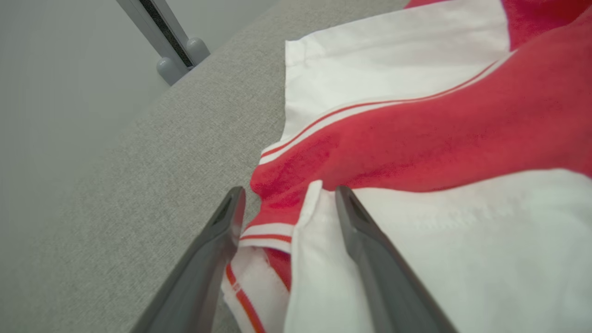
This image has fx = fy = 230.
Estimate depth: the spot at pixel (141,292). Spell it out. twelve centimetres
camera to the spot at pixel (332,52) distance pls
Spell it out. sixteen centimetres
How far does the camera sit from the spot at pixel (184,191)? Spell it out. fifteen centimetres
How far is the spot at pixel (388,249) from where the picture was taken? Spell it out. seven centimetres
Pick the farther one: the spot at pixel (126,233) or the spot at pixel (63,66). the spot at pixel (63,66)
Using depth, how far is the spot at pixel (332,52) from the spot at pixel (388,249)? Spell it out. fourteen centimetres
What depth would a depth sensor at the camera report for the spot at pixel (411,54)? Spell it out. fourteen centimetres
